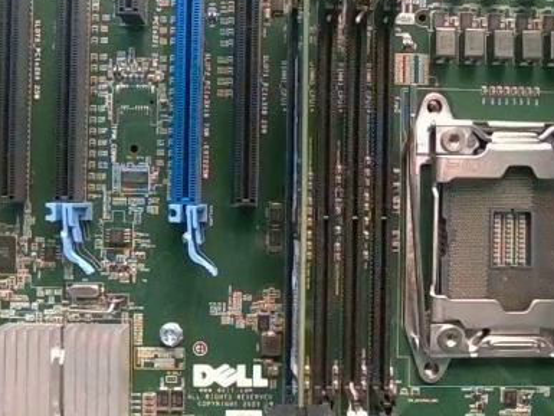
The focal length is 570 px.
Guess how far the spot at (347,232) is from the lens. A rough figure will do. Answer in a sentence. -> The camera is separated from the spot at (347,232) by 202 mm.
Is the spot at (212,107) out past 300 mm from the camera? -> nope
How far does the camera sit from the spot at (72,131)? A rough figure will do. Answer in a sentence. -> The spot at (72,131) sits 191 mm from the camera.
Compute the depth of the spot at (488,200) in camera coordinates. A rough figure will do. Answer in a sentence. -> The spot at (488,200) has a depth from the camera of 204 mm.
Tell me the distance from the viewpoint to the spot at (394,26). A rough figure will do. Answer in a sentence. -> The camera depth at the spot at (394,26) is 201 mm.
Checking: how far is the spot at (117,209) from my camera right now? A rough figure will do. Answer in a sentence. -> The distance between the lens and the spot at (117,209) is 202 mm.
